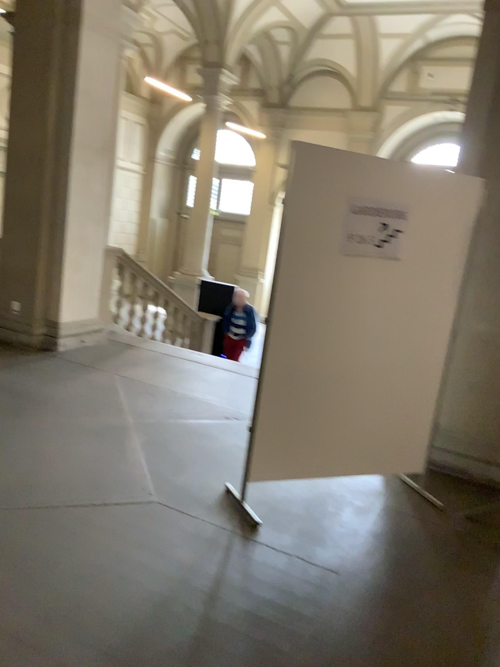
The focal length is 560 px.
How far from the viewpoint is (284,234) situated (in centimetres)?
282

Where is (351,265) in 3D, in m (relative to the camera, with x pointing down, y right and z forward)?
(-0.35, 0.54, 2.96)

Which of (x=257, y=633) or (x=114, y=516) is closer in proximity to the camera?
(x=257, y=633)

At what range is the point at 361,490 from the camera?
3420mm

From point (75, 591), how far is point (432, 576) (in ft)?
5.33

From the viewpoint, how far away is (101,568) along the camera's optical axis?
2.37 m

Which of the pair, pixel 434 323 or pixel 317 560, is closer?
pixel 317 560

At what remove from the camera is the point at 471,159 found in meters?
3.82

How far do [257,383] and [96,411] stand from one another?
175 cm

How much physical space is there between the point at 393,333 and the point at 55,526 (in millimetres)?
2030

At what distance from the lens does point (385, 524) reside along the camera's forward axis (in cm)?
307

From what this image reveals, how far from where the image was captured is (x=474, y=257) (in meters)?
3.67

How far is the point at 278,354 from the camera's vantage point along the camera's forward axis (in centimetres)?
291

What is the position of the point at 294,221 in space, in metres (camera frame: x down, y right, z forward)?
(-0.55, 0.22, 2.80)

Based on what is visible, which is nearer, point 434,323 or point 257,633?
point 257,633

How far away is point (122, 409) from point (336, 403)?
1876mm

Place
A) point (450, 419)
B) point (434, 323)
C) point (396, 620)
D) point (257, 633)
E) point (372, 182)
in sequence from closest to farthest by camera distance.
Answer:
point (257, 633) → point (396, 620) → point (372, 182) → point (434, 323) → point (450, 419)

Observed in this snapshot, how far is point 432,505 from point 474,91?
2779 mm

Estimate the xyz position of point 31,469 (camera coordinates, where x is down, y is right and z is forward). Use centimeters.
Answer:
(78, -124, 314)

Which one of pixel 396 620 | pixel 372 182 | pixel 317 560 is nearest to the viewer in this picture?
pixel 396 620

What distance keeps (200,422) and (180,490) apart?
1.14 metres

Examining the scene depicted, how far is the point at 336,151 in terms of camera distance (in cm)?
280

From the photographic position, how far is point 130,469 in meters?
3.30
